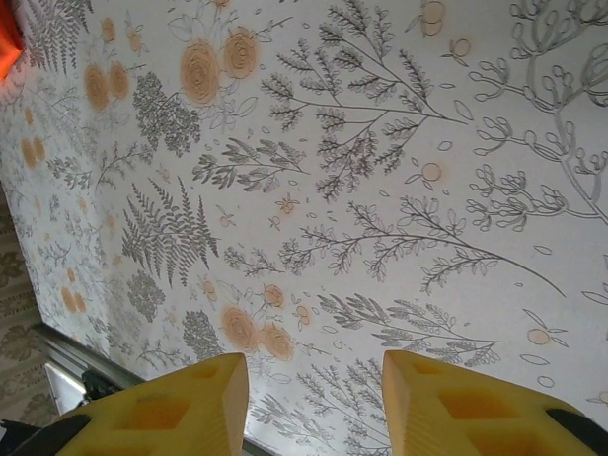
At what distance from the camera does the spot at column 386, row 443 appear? Measure in centimetres. Round it. Answer: 25 cm
Is the spot at column 0, row 253 less than 30 cm away from where the picture was taken? Return a boolean. Answer: false
What's the z-distance of the spot at column 115, row 323 from the camera? Measure in centimetres. Round it. Answer: 46 cm
Say how much deeper the spot at column 156, row 253 sits than the spot at column 215, row 147. Measure in centimetres. Round it. Answer: 9 cm
i need the depth for the spot at column 452, row 63
Measure in centimetres. Round it. Answer: 16 cm
From this vantage point, how far off is the spot at column 406, row 7? Measure in centimetres. Round it. Answer: 17 cm
